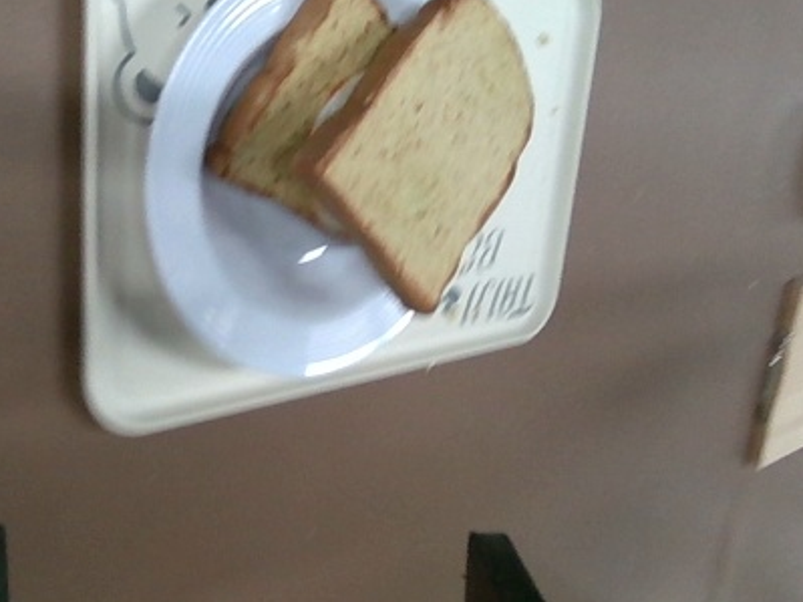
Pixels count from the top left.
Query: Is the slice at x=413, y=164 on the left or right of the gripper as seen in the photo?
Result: right
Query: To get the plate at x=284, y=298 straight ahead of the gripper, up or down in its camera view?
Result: up
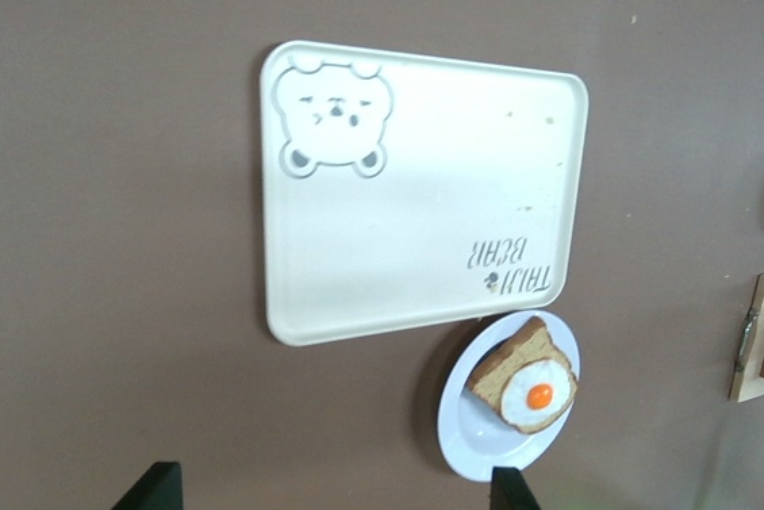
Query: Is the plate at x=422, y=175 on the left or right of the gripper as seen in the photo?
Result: right
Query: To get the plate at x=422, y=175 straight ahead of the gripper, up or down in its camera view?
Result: up
